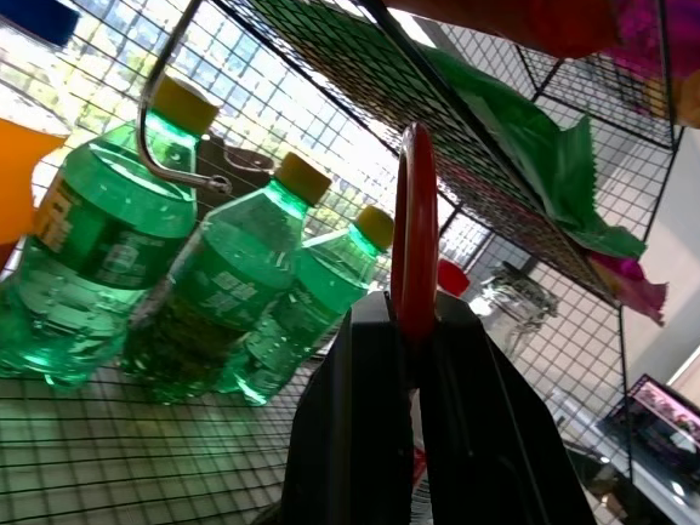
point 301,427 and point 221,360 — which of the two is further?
point 221,360

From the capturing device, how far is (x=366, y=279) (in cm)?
33.9

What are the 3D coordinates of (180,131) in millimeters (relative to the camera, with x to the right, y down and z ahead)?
(-79, -62, 228)

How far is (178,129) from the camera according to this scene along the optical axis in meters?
0.227

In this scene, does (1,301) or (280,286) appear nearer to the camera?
(1,301)

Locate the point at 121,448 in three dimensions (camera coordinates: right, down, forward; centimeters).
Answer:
(-11.4, 9.3, 24.0)

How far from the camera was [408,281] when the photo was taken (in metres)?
0.077

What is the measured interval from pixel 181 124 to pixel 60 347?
0.123 m

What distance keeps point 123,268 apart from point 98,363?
6.5 cm

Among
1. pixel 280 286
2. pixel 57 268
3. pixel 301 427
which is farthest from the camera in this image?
pixel 280 286

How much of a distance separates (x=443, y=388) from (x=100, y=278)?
7.83 inches

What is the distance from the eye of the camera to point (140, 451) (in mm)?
246

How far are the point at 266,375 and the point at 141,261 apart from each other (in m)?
0.156

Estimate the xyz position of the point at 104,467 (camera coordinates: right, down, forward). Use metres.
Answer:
(-0.115, 0.096, 0.224)

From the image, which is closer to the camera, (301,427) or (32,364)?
(301,427)

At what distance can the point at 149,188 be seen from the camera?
216 mm

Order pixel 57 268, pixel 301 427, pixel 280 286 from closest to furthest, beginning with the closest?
pixel 301 427 → pixel 57 268 → pixel 280 286

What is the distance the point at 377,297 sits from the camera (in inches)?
3.30

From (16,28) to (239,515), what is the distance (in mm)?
242

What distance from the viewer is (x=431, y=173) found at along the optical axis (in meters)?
0.078

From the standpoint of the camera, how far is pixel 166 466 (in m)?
0.248

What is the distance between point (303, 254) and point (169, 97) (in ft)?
0.441

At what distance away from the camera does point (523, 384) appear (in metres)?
0.069
